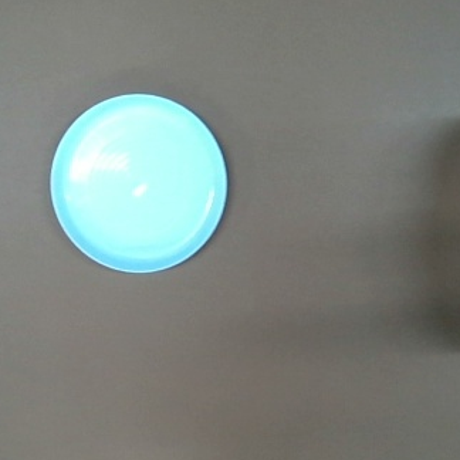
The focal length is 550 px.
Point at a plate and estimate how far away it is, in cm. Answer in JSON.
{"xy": [138, 165], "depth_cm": 58.8}
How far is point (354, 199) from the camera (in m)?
0.594
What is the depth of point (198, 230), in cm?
59.5
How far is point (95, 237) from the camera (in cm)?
60.3
